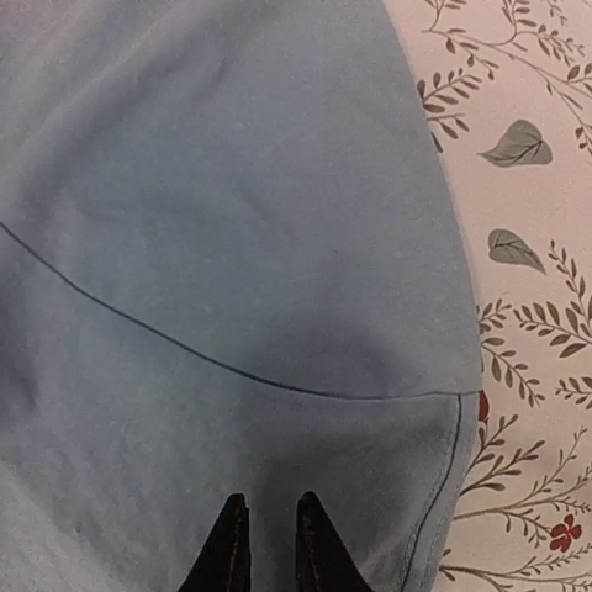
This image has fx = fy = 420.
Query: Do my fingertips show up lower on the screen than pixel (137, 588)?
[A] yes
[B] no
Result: [B]
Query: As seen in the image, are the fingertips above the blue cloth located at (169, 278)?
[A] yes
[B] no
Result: [B]
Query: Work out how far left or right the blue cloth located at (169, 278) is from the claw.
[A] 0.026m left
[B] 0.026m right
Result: [A]
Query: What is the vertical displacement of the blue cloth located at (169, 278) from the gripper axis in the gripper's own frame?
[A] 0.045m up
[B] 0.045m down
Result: [A]
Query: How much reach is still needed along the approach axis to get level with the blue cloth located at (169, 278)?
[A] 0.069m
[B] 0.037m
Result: [B]
